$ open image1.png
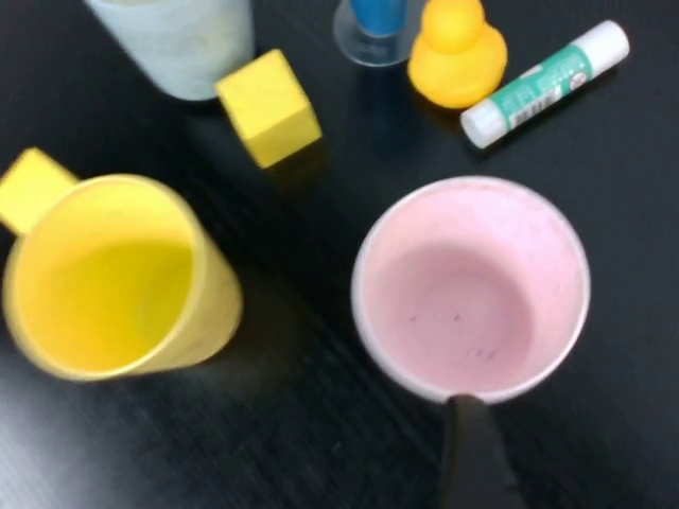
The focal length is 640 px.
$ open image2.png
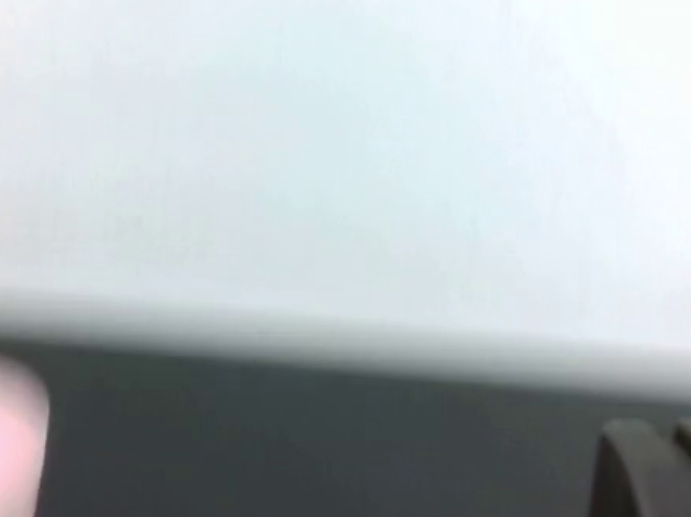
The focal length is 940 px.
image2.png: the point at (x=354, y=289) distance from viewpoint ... 717 mm.
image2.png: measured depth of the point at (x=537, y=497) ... 599 mm.
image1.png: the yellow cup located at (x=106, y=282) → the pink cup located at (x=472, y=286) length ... 181 mm.
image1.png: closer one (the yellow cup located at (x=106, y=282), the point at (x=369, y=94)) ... The yellow cup located at (x=106, y=282).
